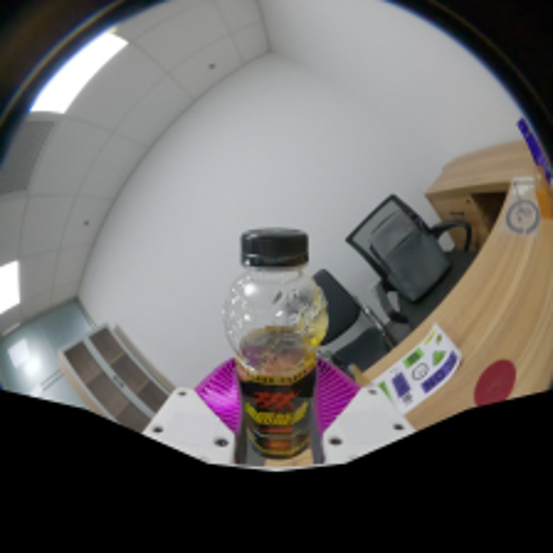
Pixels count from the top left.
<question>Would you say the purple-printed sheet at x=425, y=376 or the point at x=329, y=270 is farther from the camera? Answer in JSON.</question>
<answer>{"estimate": "point at x=329, y=270"}</answer>
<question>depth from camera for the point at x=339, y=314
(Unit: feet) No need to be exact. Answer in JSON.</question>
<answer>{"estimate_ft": 4}</answer>
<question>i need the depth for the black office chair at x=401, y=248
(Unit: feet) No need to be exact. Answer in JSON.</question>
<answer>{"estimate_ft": 3}</answer>
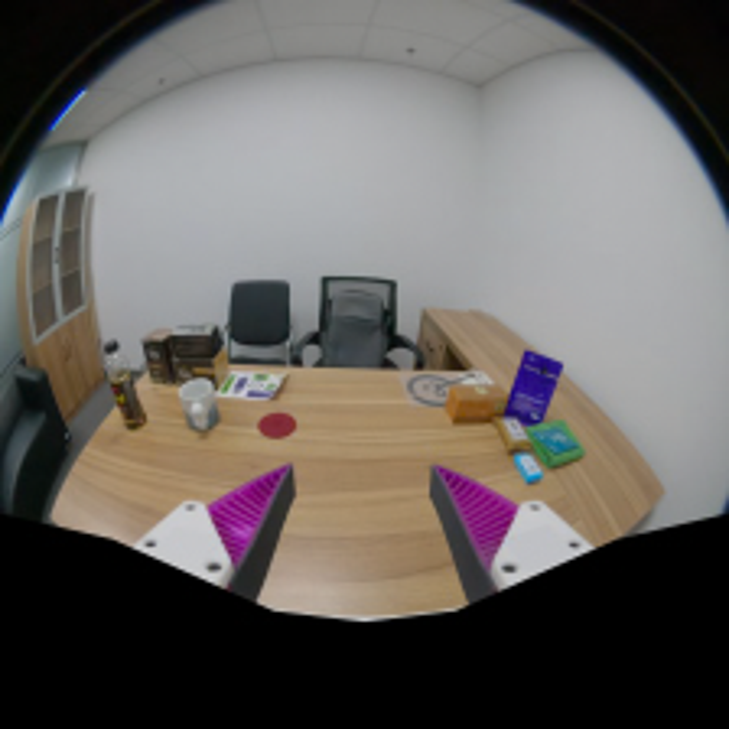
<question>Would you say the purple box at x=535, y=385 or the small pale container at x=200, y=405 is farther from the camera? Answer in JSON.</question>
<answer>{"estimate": "purple box"}</answer>
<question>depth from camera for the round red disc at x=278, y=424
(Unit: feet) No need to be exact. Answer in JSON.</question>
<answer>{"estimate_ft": 2}</answer>
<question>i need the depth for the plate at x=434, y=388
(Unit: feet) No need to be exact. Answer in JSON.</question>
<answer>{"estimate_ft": 3}</answer>
